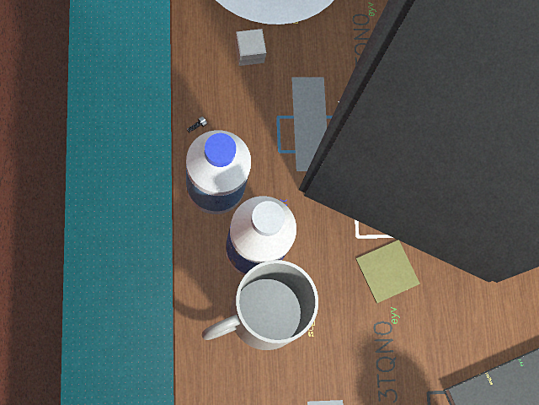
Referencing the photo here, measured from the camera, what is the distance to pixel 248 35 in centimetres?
90.1

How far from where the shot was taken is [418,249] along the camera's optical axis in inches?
35.07

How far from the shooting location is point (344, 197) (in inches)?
32.89

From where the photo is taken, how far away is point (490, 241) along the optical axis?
0.77 meters

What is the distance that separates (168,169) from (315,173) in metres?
1.04

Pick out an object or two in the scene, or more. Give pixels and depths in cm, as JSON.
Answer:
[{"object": "mug", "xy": [270, 306], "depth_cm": 85.6}, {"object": "tile", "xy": [387, 271], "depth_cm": 87.9}]

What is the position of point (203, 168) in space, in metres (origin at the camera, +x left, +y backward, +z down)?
(0.064, -0.773, -0.033)

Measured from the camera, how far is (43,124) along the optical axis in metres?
1.51

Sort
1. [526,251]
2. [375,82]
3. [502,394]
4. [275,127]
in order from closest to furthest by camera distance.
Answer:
[375,82] → [526,251] → [502,394] → [275,127]

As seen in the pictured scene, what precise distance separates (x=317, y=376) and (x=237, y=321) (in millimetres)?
137

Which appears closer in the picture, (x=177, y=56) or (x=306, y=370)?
(x=306, y=370)

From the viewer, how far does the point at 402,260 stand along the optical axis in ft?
2.90

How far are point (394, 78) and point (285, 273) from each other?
12.21 inches

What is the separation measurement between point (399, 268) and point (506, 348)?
0.479 feet

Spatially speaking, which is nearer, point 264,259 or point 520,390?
point 264,259

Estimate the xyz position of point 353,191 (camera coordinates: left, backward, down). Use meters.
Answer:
(-0.085, -0.809, -0.011)

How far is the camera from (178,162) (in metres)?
0.89

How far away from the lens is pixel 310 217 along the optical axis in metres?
0.89
